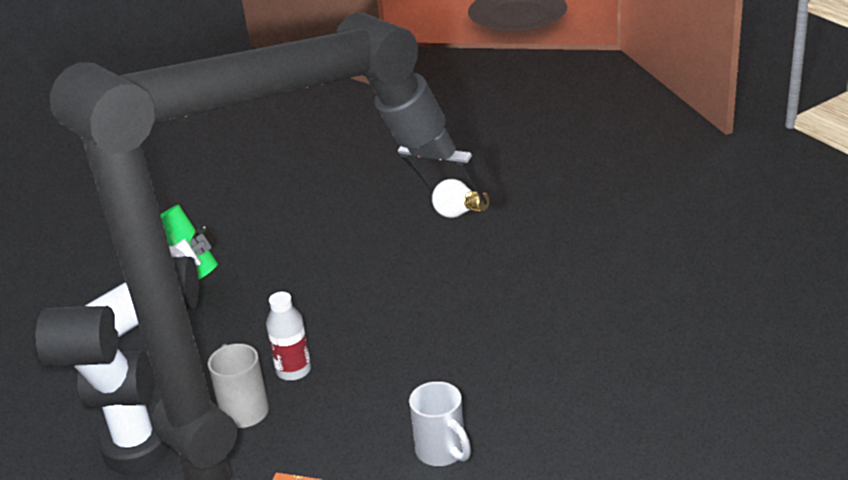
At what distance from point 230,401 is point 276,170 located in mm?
684

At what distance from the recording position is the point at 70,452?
5.423 ft

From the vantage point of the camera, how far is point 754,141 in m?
2.170

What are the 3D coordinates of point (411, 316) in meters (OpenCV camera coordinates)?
(-0.019, 0.118, 1.837)

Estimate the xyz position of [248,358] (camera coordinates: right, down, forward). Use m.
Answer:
(-0.247, 0.166, 1.674)

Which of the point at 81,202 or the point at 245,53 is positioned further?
the point at 81,202

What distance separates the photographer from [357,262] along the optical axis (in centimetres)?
196.4

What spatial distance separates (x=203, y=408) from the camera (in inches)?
54.96

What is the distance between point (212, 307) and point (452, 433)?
531 mm

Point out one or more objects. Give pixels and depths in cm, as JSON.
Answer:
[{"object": "bottle", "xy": [287, 338], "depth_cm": 169.4}]

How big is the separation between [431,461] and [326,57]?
55.7 cm

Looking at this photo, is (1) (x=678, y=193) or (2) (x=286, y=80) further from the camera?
(1) (x=678, y=193)

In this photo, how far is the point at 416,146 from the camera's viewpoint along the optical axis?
152.2cm

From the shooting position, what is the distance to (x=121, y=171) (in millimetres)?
1191

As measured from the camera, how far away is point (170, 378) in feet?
4.437

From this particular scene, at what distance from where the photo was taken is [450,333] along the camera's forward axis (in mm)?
1796

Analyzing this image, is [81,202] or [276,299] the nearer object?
[276,299]

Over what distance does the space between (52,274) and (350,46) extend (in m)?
0.868
